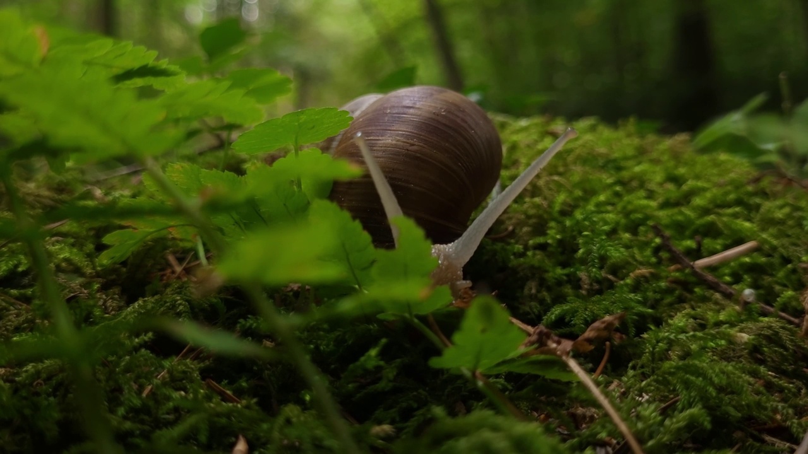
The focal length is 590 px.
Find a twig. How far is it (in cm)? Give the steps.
Position in the image: (712, 279)
Opposite edges: (651, 227), (798, 325)
Size in the image = √((798 − 651)² + (325 − 227)²) = 177 px
Physical size ≈ 3.6 cm
Distance from the camera = focal length × physical size ÷ size in the image = 590 × 3.6 ÷ 177 = 12.0 cm
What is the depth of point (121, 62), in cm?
9.6
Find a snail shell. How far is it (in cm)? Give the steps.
Position in the image: (421, 160)
Opposite edges: (334, 184), (499, 140)
Size in the image = √((499 − 334)² + (184 − 140)²) = 171 px
Physical size ≈ 3.5 cm
Distance from the camera = focal length × physical size ÷ size in the image = 590 × 3.5 ÷ 171 = 12.1 cm
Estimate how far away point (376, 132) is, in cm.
12.0
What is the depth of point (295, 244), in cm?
6.0
